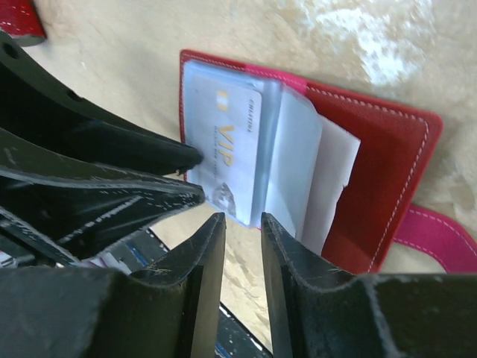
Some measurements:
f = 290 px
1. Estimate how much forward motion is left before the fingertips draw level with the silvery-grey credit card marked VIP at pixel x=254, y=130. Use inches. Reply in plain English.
That'd be 1.6 in.
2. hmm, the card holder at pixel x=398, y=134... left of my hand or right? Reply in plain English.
right
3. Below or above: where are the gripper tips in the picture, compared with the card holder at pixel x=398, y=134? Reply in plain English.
The gripper tips appear below the card holder at pixel x=398, y=134 in the picture.
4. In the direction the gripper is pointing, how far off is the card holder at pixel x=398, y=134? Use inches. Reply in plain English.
Around 0.5 in to go.
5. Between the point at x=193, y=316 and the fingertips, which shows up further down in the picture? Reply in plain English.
In the picture, the point at x=193, y=316 appears further down.
